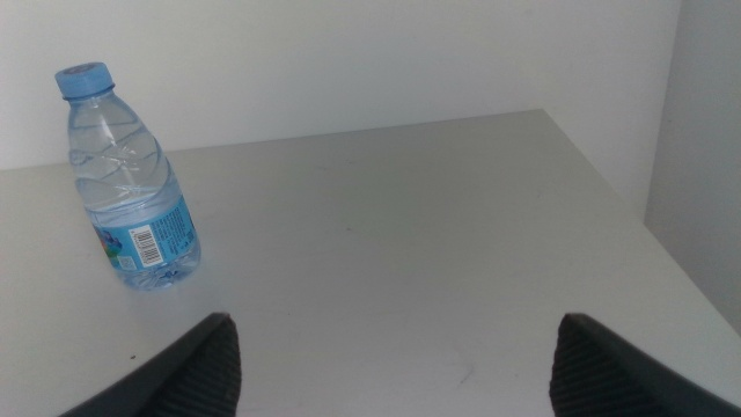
lateral correction for the bottle near (x=127, y=181): Left.
jaw alignment to the blue cap near (x=83, y=80): Left by 18.8 cm, then up by 3.2 cm.
forward gap from the fingertips along the tool axis to the bottle near (x=127, y=181): 24.0 cm.
